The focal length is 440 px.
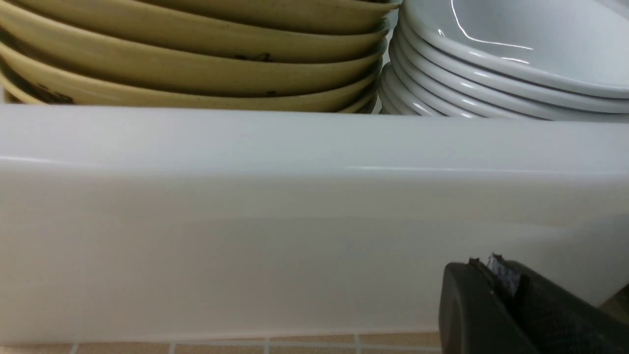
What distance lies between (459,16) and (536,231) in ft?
0.453

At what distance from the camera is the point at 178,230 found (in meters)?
0.176

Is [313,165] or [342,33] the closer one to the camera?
[313,165]

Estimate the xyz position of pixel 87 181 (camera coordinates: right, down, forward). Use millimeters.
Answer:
(-78, 0, 152)

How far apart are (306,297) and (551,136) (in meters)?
0.135

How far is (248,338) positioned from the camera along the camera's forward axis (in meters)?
0.256

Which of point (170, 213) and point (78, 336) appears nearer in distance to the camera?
point (170, 213)

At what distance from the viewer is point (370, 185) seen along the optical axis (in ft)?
0.532

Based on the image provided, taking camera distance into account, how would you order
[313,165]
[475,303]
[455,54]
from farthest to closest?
1. [455,54]
2. [313,165]
3. [475,303]

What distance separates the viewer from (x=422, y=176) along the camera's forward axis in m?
0.161

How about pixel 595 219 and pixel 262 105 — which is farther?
pixel 262 105

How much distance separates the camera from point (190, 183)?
0.156 meters

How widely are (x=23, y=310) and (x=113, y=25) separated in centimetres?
15.4

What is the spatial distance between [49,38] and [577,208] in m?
0.284

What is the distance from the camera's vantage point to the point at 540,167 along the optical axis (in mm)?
167

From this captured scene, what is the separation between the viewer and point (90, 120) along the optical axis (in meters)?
0.165

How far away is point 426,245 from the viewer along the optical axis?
195 mm

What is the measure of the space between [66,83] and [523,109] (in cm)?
25.4

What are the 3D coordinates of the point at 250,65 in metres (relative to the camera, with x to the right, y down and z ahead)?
(-0.038, -0.067, 0.253)

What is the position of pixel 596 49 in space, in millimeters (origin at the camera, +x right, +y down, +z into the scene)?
(167, -79, 265)

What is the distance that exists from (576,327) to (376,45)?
250mm

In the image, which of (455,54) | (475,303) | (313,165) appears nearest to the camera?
(475,303)

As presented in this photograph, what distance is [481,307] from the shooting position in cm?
9.4
